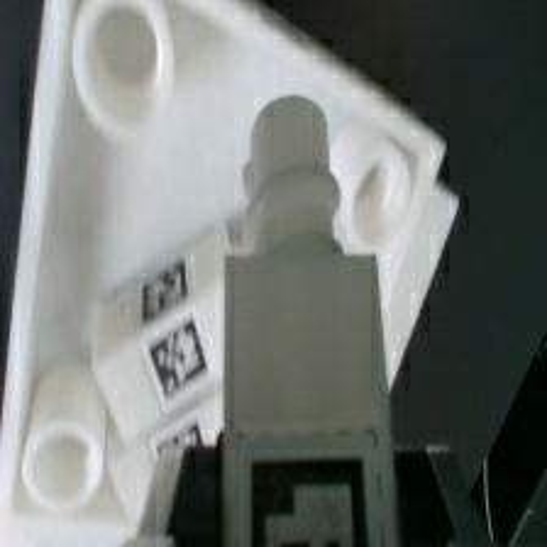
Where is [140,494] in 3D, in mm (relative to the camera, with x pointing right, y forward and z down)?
(-64, 182, 60)

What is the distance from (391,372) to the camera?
0.717 feet

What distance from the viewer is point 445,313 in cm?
25.7

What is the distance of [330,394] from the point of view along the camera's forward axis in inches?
2.88

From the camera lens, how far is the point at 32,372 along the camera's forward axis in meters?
0.172

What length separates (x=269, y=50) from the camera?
5.78 inches

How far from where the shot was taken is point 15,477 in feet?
0.561

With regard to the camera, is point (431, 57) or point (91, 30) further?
point (431, 57)

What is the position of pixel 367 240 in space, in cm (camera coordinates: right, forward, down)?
(4.4, 18.7, -0.8)

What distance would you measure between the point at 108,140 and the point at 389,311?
0.144m

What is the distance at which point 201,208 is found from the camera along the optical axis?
183 mm

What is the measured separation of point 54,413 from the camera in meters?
0.171

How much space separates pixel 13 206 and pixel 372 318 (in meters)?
0.154

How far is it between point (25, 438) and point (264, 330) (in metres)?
0.151

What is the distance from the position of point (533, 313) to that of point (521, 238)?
0.158ft

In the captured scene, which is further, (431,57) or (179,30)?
(431,57)

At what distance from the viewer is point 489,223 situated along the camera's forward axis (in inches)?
9.63

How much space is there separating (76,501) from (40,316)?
0.051m

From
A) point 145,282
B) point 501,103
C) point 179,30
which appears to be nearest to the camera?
point 179,30

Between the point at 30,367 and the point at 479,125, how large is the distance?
0.238 m

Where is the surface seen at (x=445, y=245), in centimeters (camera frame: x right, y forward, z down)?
(10.4, 23.9, -0.8)

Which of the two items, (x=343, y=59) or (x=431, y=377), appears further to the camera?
(x=431, y=377)

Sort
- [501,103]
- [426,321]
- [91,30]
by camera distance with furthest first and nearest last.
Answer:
[426,321] → [501,103] → [91,30]
